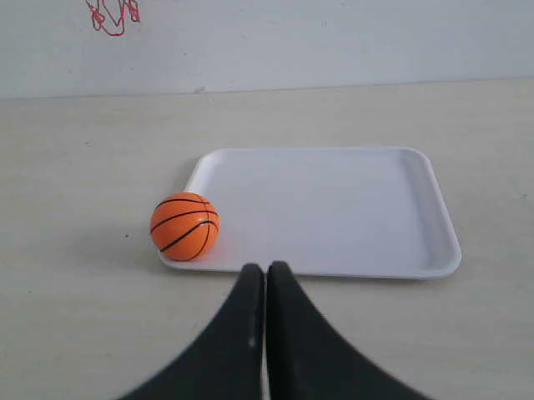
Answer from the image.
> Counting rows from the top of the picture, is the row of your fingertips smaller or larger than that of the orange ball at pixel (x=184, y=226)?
The row number is larger for the fingertips.
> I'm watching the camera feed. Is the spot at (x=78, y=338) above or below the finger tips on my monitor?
The spot at (x=78, y=338) appears below the finger tips in the image.
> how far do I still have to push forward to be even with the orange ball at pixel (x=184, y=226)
About 20.4cm.
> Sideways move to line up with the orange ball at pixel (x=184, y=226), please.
About 6.4cm to the left, I think.
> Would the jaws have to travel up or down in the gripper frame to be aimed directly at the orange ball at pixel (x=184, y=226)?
Move down.
